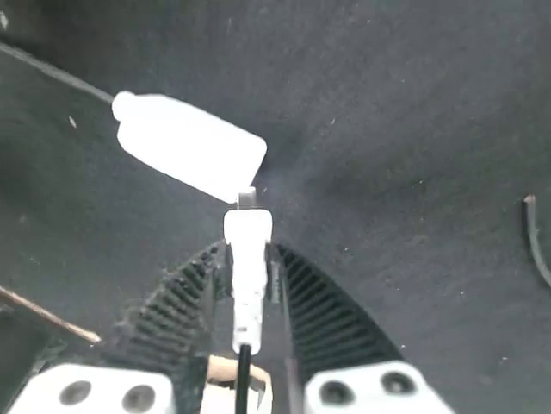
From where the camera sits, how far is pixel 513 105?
14.6 centimetres

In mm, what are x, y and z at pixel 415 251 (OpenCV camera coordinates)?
(69, 24, 186)

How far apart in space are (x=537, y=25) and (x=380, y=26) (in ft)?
0.171

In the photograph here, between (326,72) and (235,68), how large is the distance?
0.034 meters

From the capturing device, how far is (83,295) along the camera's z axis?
0.221 m

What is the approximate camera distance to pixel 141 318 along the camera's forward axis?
9.2cm

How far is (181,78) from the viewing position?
0.490ft

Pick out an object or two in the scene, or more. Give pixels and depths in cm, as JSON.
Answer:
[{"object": "small white two-prong plug", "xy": [248, 276], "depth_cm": 12.2}, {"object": "loose white outlet socket", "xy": [190, 147], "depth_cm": 14.1}]

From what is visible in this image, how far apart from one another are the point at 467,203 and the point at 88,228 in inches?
6.97

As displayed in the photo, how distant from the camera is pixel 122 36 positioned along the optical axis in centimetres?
14.3

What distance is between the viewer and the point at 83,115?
0.161 meters

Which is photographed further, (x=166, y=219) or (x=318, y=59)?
(x=166, y=219)

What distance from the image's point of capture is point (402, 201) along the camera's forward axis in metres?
0.171

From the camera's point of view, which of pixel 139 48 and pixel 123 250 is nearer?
pixel 139 48

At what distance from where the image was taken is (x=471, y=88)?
0.470 feet

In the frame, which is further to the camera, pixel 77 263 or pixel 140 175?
pixel 77 263

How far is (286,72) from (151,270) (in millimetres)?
124

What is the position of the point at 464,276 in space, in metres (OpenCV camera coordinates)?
(0.095, 0.037, 0.193)
